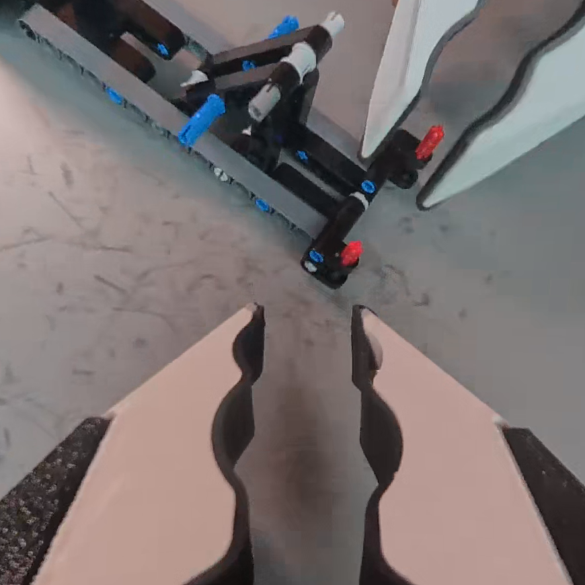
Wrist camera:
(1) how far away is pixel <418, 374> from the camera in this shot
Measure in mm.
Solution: About 107mm
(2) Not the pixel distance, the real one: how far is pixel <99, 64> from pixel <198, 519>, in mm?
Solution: About 158mm
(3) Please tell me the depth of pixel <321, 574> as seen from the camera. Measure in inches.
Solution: About 5.6in
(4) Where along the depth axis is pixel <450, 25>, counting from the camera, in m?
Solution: About 0.159m
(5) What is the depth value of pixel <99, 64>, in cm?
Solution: About 18.5cm
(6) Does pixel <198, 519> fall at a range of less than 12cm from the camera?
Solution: Yes
